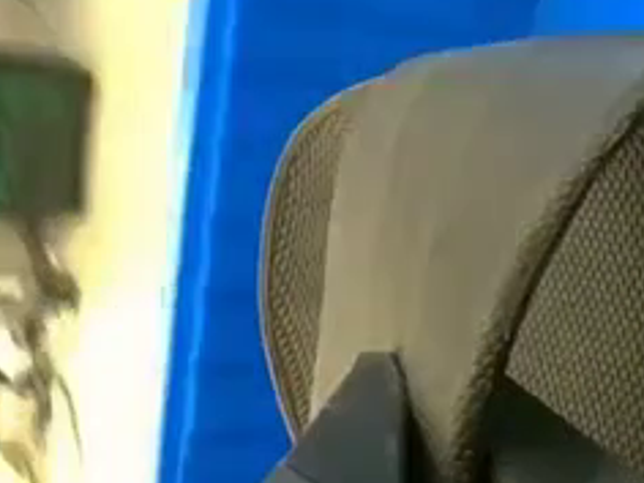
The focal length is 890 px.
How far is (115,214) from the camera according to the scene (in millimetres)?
2614

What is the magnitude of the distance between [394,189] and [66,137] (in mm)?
2724

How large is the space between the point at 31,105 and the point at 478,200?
2.73 metres

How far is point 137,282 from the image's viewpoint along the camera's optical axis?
2513mm

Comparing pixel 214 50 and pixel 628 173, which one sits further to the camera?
pixel 214 50

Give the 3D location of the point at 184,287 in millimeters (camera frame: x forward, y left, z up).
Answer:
(375, 58, -19)

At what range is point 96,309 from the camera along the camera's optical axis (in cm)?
270.9

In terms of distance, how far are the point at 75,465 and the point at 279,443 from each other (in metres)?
2.63

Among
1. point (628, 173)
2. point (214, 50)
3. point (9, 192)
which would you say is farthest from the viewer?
point (9, 192)

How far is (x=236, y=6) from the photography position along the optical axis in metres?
0.36

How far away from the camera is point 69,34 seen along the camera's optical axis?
286.3 centimetres

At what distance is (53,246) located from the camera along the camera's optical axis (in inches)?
115.83

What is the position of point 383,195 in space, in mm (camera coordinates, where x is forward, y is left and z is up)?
(122, -9, 6)

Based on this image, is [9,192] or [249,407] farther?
[9,192]

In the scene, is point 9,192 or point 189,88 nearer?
point 189,88

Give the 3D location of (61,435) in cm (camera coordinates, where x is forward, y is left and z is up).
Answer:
(292.1, 85.4, -63.5)

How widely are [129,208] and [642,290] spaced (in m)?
2.50

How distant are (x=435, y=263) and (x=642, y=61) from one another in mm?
30

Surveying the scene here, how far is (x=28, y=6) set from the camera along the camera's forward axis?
3.06 metres

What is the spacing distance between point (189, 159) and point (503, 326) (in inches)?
11.84

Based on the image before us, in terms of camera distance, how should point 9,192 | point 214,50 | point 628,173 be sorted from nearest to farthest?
point 628,173
point 214,50
point 9,192

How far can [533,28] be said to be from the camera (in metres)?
0.47

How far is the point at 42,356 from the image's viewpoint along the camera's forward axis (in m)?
2.92
